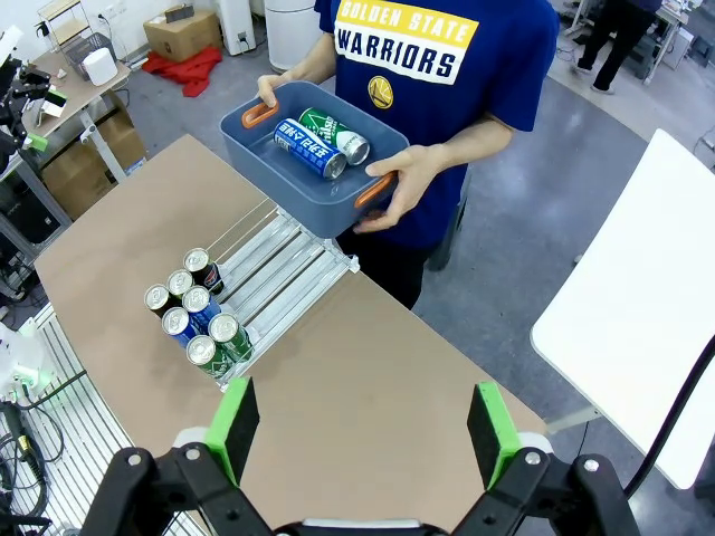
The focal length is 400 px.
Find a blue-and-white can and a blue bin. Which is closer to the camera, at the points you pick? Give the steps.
Blue-and-white can: pixel (321, 156), depth ≈ 61.7 cm
Blue bin: pixel (326, 206), depth ≈ 54.9 cm
Comparison: 54.9 < 61.7
Answer: blue bin
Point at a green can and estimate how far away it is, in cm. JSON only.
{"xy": [331, 131], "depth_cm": 65.1}
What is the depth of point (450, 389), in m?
0.737
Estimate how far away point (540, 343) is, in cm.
78.6
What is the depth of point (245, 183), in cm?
96.7
